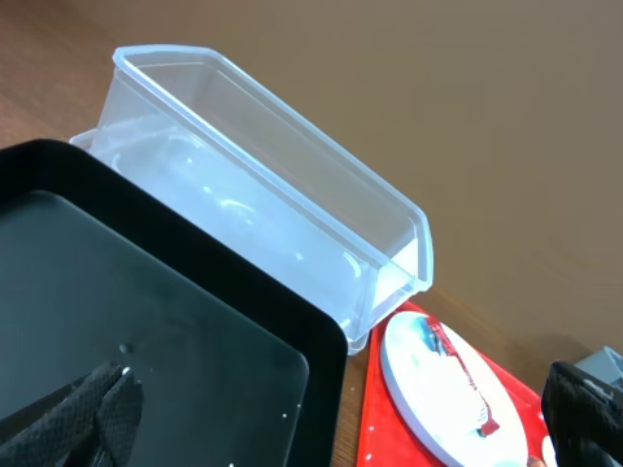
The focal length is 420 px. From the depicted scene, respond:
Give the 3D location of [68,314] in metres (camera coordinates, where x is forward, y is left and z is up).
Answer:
(0.259, 0.143, -0.048)

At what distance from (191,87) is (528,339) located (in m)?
0.59

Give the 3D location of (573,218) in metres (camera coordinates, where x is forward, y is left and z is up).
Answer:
(0.542, -0.355, 0.020)

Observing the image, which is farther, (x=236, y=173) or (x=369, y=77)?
(x=369, y=77)

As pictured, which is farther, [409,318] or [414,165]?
[414,165]

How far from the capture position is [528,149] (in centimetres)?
52.4

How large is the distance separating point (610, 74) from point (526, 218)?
0.20 metres

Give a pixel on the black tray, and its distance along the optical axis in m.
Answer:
(83, 299), 0.273 m

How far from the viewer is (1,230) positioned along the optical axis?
277 mm

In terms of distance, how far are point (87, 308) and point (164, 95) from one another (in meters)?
0.16

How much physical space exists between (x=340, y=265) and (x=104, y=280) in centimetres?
16.9

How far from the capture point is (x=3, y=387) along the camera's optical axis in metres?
0.21

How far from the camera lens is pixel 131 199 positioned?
12.53 inches

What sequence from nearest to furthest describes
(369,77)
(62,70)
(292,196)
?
(292,196) → (62,70) → (369,77)

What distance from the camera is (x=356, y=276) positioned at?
0.35 m

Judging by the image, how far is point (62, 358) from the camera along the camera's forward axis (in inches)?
9.40

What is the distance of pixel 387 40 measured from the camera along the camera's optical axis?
1.704 ft

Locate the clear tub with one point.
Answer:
(277,222)

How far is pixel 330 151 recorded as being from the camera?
480mm
